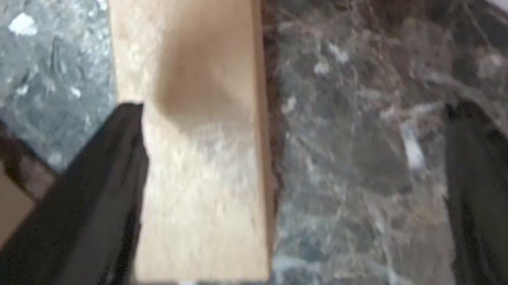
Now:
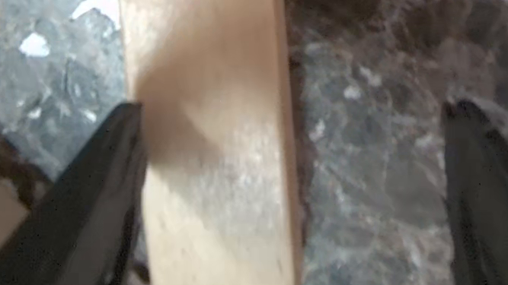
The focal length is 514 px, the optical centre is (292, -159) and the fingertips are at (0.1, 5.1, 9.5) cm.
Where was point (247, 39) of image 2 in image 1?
[225, 17]
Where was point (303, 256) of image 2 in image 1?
[275, 225]
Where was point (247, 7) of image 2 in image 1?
out of view
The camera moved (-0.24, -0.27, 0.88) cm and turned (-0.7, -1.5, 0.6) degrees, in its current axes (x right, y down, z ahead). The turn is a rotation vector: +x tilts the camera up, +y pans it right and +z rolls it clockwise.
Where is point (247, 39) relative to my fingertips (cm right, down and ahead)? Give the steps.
Same point in image 1: (225, 17)
Lens distortion: small
Without the rotation = (225, 17) rotated by (0.7, 1.5, -0.6) degrees = (241, 10)
Parallax in y = 10 - 39 = -29 px
Pixels from centre = 10 - (-159) = 169 px
Depth = (focal length * move down - pixels from centre * move ahead) / parallax = (514 * (-0.27) - 169 * 0.88) / (-29) = (-138.78 - 148.72) / (-29) = -287.5 / (-29) = 9.9 cm
Right of the camera ~ -0.9 cm
Down from the camera ~ 3.6 cm
Offset = (right, down, depth) - fingertips = (-0.9, 3.6, 9.9) - (0.1, 5.1, 9.5) = (-1.0, -1.5, 0.4) cm
Between the fingers? maybe
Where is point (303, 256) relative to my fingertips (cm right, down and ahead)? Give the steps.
Same point in image 1: (275, 225)
Lens distortion: small
Without the rotation = (275, 225) rotated by (0.7, 1.5, -0.6) degrees = (293, 215)
Parallax in y = 215 - 256 = -41 px
Pixels from centre = 215 - (-159) = 374 px
Depth = (focal length * move down - pixels from centre * move ahead) / parallax = (514 * (-0.27) - 374 * 0.88) / (-41) = (-138.78 - 329.12) / (-41) = -467.9 / (-41) = 11.4 cm
Right of the camera ~ 0.2 cm
Down from the camera ~ 8.6 cm
Offset = (right, down, depth) - fingertips = (0.2, 8.6, 11.4) - (0.1, 5.1, 9.5) = (0.1, 3.5, 1.9) cm
Between the fingers? no
